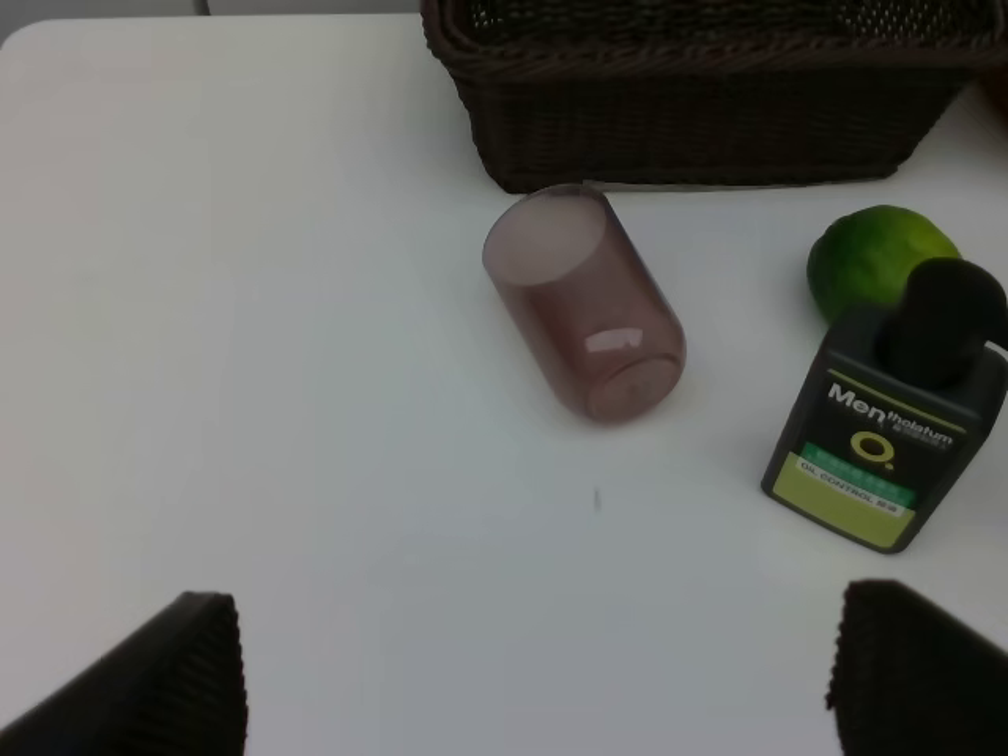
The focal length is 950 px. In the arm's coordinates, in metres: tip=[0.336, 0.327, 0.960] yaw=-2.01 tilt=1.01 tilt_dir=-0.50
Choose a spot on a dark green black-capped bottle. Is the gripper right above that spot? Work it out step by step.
Dark green black-capped bottle: pixel (890, 433)
Going straight down, the gripper lands: below the image
Error right in the image ≈ 0.149 m
Error up in the image ≈ 0.133 m
Image right, in the arm's axes = (cos(yaw), sin(yaw)) = (cos(-2.01), sin(-2.01)) = (-0.425, -0.905)
Image up, in the arm's axes = (-sin(yaw), cos(yaw)) = (0.905, -0.425)
Move = error right * image right + error up * image up = 0.149 * (-0.425, -0.905) + 0.133 * (0.905, -0.425) = (0.057, -0.191) m
New position = tip + move = (0.336, 0.327) + (0.057, -0.191) = (0.393, 0.136) m
Distance to move = sqrt(0.057^2 + (-0.191)^2) = 0.199 m
Lined up (within 0.02 m)? 0.199 >= 0.02, so no
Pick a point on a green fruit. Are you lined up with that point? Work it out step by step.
Green fruit: pixel (878, 257)
Going straight down, the gripper lands: below the image
Error right in the image ≈ 0.185 m
Error up in the image ≈ 0.250 m
Image right, in the arm's axes = (cos(yaw), sin(yaw)) = (cos(-2.01), sin(-2.01)) = (-0.425, -0.905)
Image up, in the arm's axes = (-sin(yaw), cos(yaw)) = (0.905, -0.425)
Move = error right * image right + error up * image up = 0.185 * (-0.425, -0.905) + 0.250 * (0.905, -0.425) = (0.148, -0.274) m
New position = tip + move = (0.336, 0.327) + (0.148, -0.274) = (0.484, 0.053) m
Distance to move = sqrt(0.148^2 + (-0.274)^2) = 0.311 m
Lined up (within 0.02 m)? 0.311 >= 0.02, so no
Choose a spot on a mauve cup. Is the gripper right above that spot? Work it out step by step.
Mauve cup: pixel (585, 307)
Going straight down, the gripper lands: below the image
Error right in the image ≈ 0.049 m
Error up in the image ≈ 0.212 m
Image right, in the arm's axes = (cos(yaw), sin(yaw)) = (cos(-2.01), sin(-2.01)) = (-0.425, -0.905)
Image up, in the arm's axes = (-sin(yaw), cos(yaw)) = (0.905, -0.425)
Move = error right * image right + error up * image up = 0.049 * (-0.425, -0.905) + 0.212 * (0.905, -0.425) = (0.171, -0.134) m
New position = tip + move = (0.336, 0.327) + (0.171, -0.134) = (0.507, 0.193) m
Distance to move = sqrt(0.171^2 + (-0.134)^2) = 0.217 m
Lined up (within 0.02 m)? 0.217 >= 0.02, so no
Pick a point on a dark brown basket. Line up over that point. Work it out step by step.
Dark brown basket: pixel (692, 111)
Going straight down, the gripper lands: below the image
Error right in the image ≈ 0.108 m
Error up in the image ≈ 0.338 m
Image right, in the arm's axes = (cos(yaw), sin(yaw)) = (cos(-2.01), sin(-2.01)) = (-0.425, -0.905)
Image up, in the arm's axes = (-sin(yaw), cos(yaw)) = (0.905, -0.425)
Move = error right * image right + error up * image up = 0.108 * (-0.425, -0.905) + 0.338 * (0.905, -0.425) = (0.260, -0.241) m
New position = tip + move = (0.336, 0.327) + (0.260, -0.241) = (0.596, 0.086) m
Distance to move = sqrt(0.260^2 + (-0.241)^2) = 0.355 m
Lined up before the move (within 0.02 m)? 0.355 >= 0.02, so no
